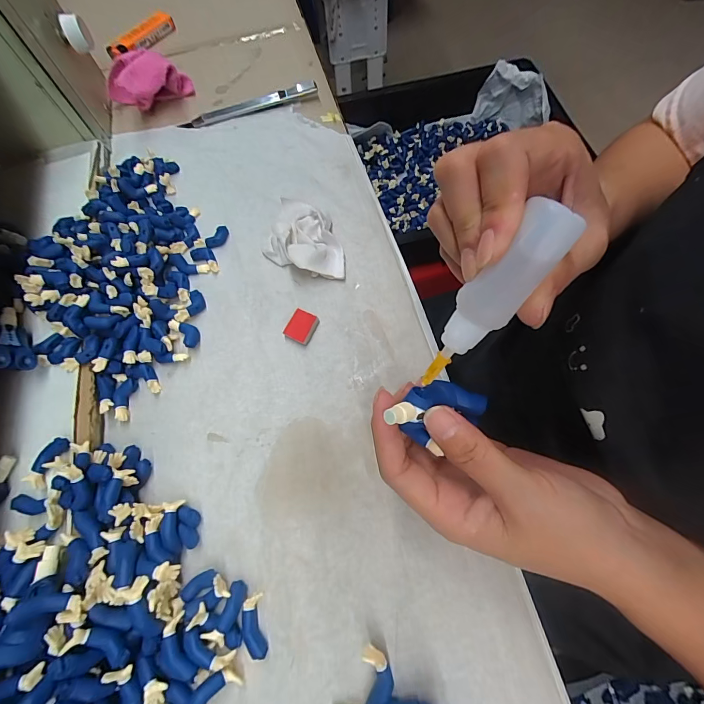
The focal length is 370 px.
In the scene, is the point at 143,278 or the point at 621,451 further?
the point at 143,278

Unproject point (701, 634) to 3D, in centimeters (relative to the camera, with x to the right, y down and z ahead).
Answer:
(15.1, 12.2, 16.0)

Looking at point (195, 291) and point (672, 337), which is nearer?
point (672, 337)

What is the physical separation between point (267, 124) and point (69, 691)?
1.350 feet

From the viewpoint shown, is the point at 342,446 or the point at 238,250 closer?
the point at 342,446

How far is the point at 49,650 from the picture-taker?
0.569 feet

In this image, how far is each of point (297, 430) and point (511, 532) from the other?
0.438ft

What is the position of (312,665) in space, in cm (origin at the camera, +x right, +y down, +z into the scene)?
(-2.0, 16.0, 18.9)

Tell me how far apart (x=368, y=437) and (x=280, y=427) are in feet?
0.19

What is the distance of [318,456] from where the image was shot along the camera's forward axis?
23.0 centimetres

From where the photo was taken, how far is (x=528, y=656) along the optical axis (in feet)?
0.61

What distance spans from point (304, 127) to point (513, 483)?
34.5 centimetres

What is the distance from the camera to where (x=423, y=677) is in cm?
18.6

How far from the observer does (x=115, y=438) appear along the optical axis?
0.24 metres

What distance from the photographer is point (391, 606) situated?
0.20 m

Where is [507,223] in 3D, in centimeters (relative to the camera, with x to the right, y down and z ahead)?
(5.7, -4.7, 13.5)

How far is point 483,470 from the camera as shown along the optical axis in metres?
0.16

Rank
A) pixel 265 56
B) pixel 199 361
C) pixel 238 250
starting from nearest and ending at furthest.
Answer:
1. pixel 199 361
2. pixel 238 250
3. pixel 265 56

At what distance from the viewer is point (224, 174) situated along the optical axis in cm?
32.9

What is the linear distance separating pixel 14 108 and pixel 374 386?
36.0 centimetres

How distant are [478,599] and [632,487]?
0.10 metres

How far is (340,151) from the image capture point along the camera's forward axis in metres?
0.33

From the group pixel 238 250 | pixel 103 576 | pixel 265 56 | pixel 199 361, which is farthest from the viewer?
pixel 265 56
